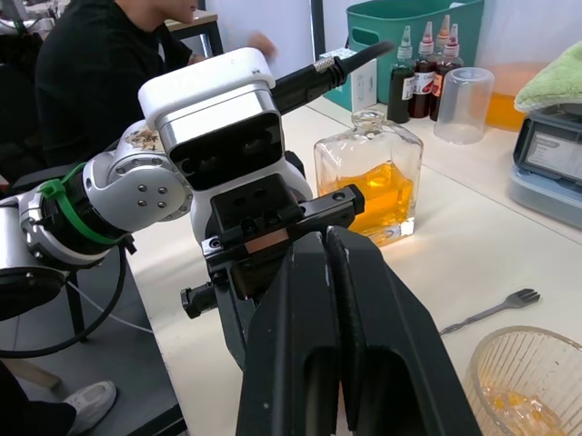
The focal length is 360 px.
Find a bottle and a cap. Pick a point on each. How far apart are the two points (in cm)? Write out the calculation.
Bottle: at (403, 68), depth ≈ 55.5 cm
Cap: at (405, 50), depth ≈ 54.9 cm
Offset in the image plane ≈ 2.6 cm
Depth offset = 55.5 - 54.9 = 0.6 cm
Distance = sqrt(offset in the image plane^2 + depth offset^2) = sqrt(2.6^2 + 0.6^2) = 2.7 cm
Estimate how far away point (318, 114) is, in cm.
66.9
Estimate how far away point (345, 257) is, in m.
0.07
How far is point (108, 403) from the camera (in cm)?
102.2
